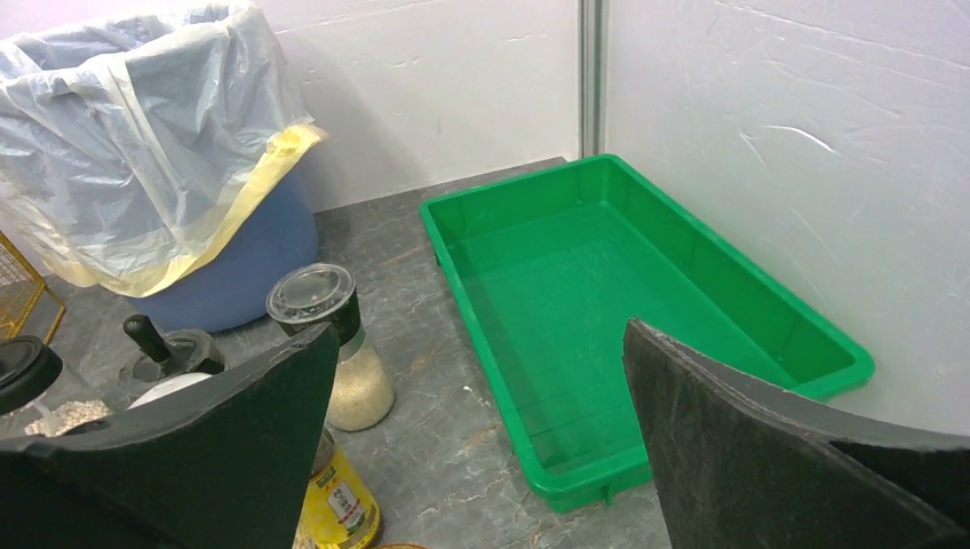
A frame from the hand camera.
In the left-right direction, the green tray at (x=595, y=286) is displaced from the claw by 11.7 cm right.
The depth of the green tray at (x=595, y=286) is 50.5 cm.
